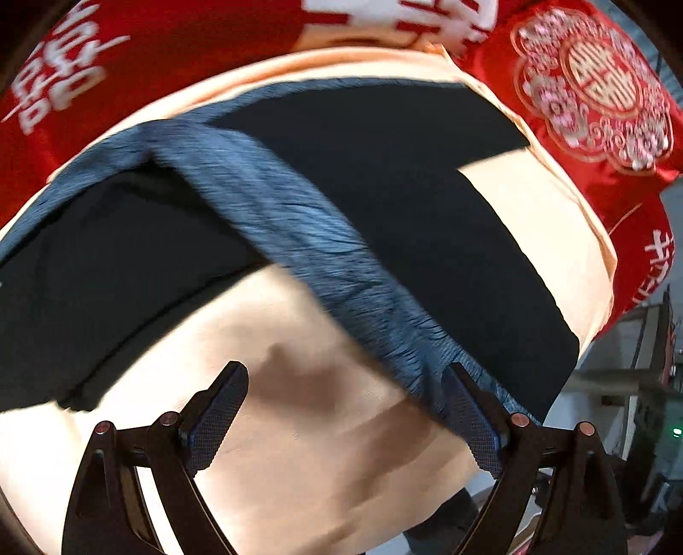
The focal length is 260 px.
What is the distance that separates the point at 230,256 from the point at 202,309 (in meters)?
0.031

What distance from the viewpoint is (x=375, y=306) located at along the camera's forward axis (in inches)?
5.33

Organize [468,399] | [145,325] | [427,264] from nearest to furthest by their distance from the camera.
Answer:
[468,399] < [145,325] < [427,264]

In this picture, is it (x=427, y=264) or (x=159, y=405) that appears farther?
(x=427, y=264)

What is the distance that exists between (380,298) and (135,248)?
0.456 feet

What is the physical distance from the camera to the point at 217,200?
0.126m

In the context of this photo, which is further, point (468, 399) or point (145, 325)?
point (145, 325)

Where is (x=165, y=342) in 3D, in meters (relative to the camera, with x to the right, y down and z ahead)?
(-0.090, 0.027, 0.111)

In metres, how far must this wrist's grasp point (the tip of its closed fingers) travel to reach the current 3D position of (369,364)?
0.016

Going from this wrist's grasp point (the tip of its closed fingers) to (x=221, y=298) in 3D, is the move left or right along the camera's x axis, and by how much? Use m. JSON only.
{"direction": "left", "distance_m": 0.060}

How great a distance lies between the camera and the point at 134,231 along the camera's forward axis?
112mm

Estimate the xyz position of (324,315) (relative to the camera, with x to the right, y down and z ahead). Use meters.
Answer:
(-0.009, 0.013, 0.134)

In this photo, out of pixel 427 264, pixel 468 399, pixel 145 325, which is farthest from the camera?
pixel 427 264

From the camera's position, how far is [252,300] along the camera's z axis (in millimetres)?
127

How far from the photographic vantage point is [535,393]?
143 millimetres

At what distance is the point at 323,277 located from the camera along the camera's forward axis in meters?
0.134

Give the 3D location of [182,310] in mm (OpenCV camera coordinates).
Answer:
(-80, 10, 115)

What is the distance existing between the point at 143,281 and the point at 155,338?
0.031 metres

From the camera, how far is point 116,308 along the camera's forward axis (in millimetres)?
99

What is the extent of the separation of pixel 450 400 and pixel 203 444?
0.307 ft

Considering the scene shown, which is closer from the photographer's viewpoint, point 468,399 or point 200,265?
point 468,399

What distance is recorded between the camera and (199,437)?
0.063 m

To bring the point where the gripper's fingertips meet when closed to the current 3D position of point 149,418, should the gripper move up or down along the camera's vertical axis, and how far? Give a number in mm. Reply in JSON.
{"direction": "down", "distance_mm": 32}

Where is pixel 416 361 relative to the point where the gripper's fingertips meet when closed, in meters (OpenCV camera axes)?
(0.041, 0.004, 0.004)

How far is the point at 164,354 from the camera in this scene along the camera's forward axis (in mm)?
109

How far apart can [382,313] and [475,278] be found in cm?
7.5

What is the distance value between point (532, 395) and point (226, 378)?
0.196 meters
